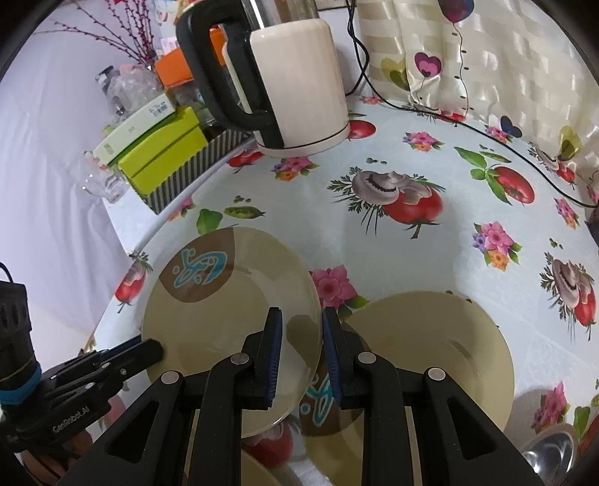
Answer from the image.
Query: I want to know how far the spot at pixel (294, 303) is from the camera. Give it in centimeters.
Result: I'd estimate 13.3 centimeters.
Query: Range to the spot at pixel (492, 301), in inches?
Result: It's 5.2 inches away.
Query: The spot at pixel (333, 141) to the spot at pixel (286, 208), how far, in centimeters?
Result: I get 12.3 centimeters.
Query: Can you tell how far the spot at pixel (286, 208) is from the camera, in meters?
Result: It's roughly 0.238 meters from the lens.
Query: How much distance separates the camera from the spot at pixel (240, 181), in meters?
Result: 0.288 meters from the camera.
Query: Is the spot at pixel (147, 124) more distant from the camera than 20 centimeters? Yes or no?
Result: Yes.
